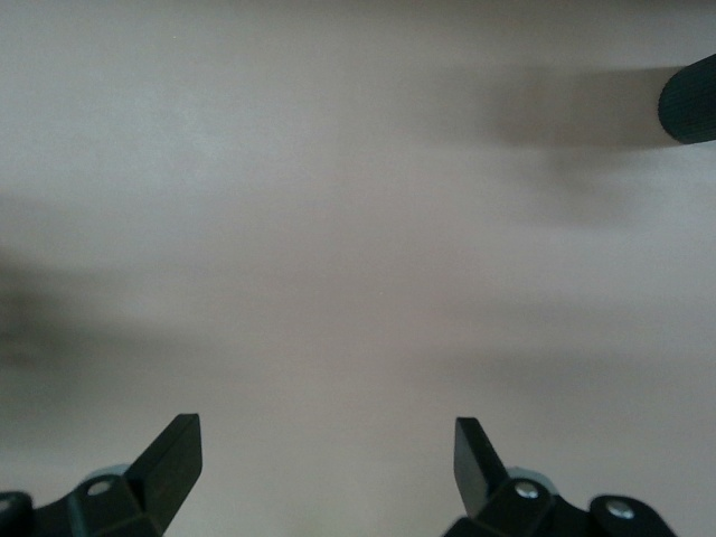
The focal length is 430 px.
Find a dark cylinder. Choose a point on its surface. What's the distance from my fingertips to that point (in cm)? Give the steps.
Where the fingertips would meet: pixel (332, 427), depth ≈ 16.4 cm
Dark cylinder: pixel (687, 101), depth ≈ 48.6 cm
Forward = object depth − fingertip depth = 48.6 − 16.4 = 32.2 cm
Right of the fingertips ≈ 38.1 cm
Down from the fingertips ≈ -25.1 cm
Total distance = √(forward² + right² + down²) = √(32.2² + 38.1² + (-25.1)²) = 55.8 cm
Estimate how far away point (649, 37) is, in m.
0.527
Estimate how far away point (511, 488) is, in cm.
10.6
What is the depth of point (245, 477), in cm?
64.1
